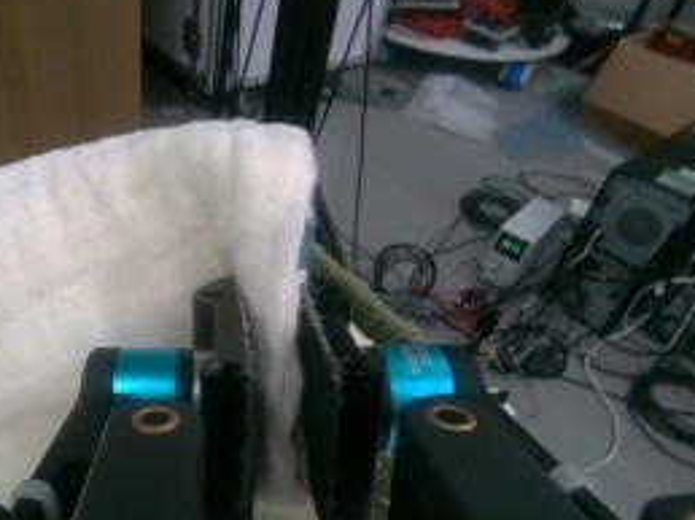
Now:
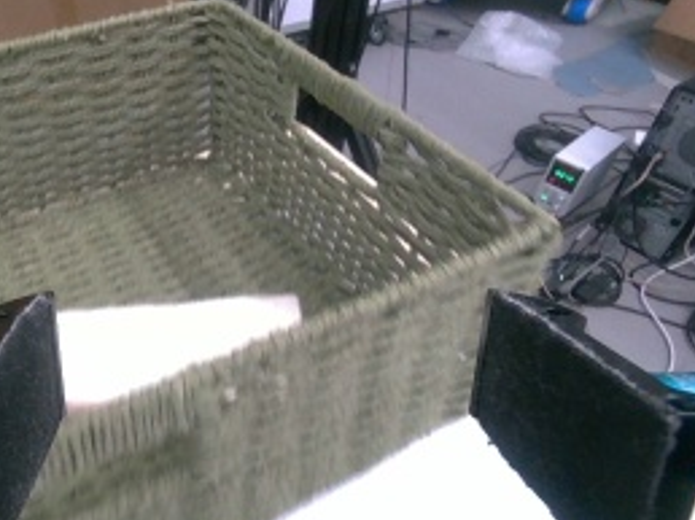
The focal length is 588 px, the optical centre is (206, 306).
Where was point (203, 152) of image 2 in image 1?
hidden
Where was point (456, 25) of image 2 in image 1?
[401, 85]
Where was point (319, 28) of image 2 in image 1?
[275, 94]
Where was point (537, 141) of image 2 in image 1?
[481, 205]
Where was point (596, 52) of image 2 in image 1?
[531, 118]
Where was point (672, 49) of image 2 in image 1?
[598, 119]
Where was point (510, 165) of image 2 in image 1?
[457, 230]
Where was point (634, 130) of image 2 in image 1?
[570, 197]
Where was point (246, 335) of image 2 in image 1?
out of view
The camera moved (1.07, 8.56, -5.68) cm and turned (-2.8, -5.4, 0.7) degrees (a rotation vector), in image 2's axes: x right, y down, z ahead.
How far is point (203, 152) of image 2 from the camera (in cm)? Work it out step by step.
Match in image 1: hidden, so can't triangulate
Estimated depth ≈ 43.4 cm
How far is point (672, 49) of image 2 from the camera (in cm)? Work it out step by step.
Match in image 1: (598, 119)
Lens distortion: small
With the camera's turn undone = (598, 119) rotated by (2.8, 5.4, -0.7) degrees = (689, 66)
Parallax in x = 689 - 672 = 17 px
Pixels from centre = 689 - 206 = 483 px
Depth = (focal length · move right - pixels from centre · move ahead) / parallax = (588 · 1.07 - 483 · (-5.68)) / 17 = (629.16 - (-2743.44)) / 17 = 3372.6 / 17 = 198.4 cm
